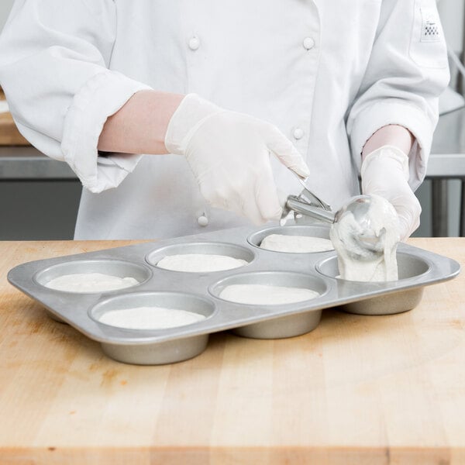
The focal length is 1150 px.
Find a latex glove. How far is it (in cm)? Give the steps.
Pixel: (232, 157)
Edges: (176, 111), (281, 210)
Size in pixels = √((281 - 176)² + (210 - 111)²) = 144 px
Real size ≈ 13.5 cm
Depth = focal length · real size / size in pixels = 1150 · 13.5 / 144 = 107.8 cm
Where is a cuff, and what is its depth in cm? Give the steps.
Pixel: (91, 129)
Edges: (91, 191), (105, 71)
Size in pixels = √((105 - 91)² + (191 - 71)²) = 121 px
Real size ≈ 11.4 cm
Depth = focal length · real size / size in pixels = 1150 · 11.4 / 121 = 108.3 cm
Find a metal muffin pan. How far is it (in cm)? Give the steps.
Pixel: (212, 284)
Edges: (17, 287), (457, 271)
Size in pixels = √((457 - 17)² + (287 - 271)²) = 440 px
Real size ≈ 36.9 cm
Depth = focal length · real size / size in pixels = 1150 · 36.9 / 440 = 96.4 cm
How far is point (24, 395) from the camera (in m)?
0.843
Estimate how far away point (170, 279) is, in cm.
98.4
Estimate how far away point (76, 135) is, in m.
1.092
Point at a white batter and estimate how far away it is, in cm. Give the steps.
Pixel: (149, 318)
Edges: (98, 319), (204, 318)
Size in pixels = √((204 - 98)² + (319 - 318)²) = 106 px
Real size ≈ 8.6 cm
Depth = focal length · real size / size in pixels = 1150 · 8.6 / 106 = 93.3 cm
